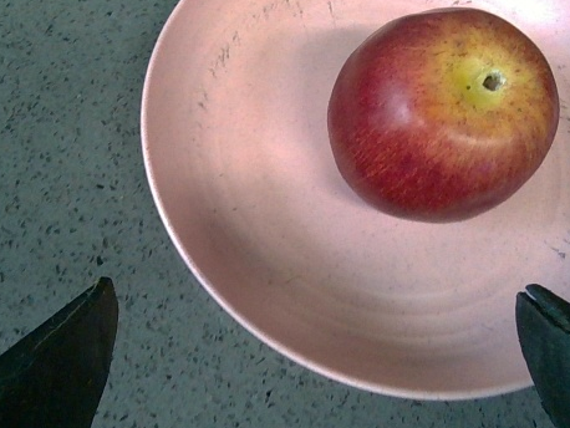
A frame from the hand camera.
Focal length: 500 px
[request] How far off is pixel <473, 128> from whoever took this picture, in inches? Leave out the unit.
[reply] 6.3
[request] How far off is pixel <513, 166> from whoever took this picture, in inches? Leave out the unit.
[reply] 6.4
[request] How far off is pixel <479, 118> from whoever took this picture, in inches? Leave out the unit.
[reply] 6.3
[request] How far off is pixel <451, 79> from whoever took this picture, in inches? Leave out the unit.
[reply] 6.3
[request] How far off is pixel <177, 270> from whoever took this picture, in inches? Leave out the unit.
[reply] 7.9
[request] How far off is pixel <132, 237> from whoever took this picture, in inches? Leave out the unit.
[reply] 8.0
